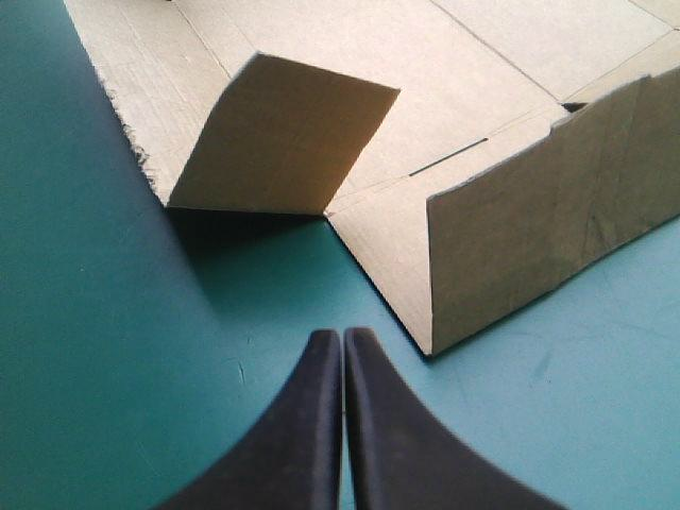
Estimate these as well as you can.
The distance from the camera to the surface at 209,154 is 247 millimeters.
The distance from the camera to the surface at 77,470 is 239 millimeters.
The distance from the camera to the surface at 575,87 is 378 millimeters.
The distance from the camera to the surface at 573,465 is 234 millimeters.
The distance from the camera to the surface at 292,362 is 262 millimeters.
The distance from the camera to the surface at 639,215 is 293 millimeters.
